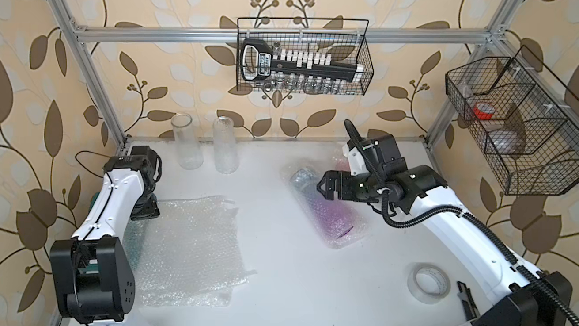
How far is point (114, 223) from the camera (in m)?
0.503
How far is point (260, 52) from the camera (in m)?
0.835
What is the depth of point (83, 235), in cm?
47.1
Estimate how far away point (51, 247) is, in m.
0.459
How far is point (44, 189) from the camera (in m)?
0.846
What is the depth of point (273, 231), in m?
0.979
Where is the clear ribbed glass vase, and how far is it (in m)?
(227, 159), 1.149 m
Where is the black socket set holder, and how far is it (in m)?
(259, 59), 0.854 m
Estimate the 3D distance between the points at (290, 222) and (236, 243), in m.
0.174
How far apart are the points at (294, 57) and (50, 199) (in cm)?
75.0
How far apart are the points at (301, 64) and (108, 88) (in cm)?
66.9
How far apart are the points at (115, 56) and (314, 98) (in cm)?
66.4
